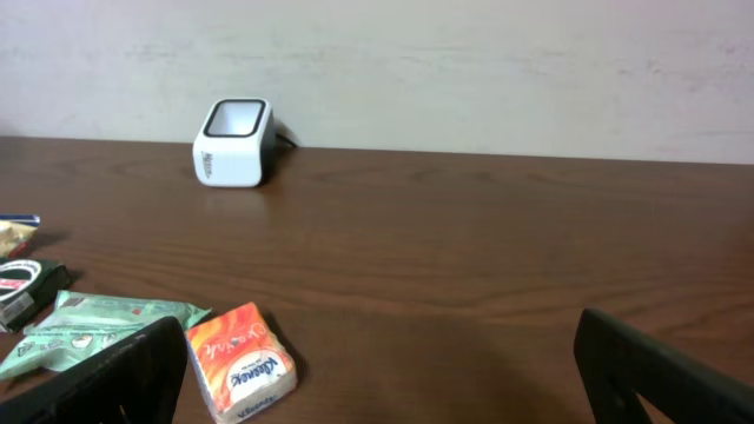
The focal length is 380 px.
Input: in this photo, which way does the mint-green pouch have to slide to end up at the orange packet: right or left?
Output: right
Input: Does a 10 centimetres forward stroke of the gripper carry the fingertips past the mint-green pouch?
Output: no
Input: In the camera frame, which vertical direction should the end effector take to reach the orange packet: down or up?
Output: down
